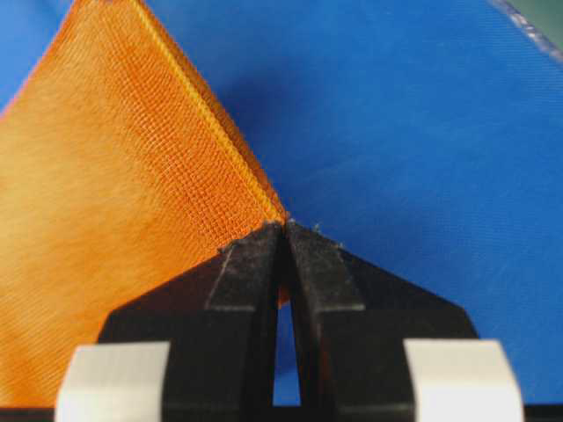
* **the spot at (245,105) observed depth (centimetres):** 22.6
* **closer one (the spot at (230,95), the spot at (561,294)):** spot at (561,294)
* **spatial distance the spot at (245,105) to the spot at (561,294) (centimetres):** 13.4
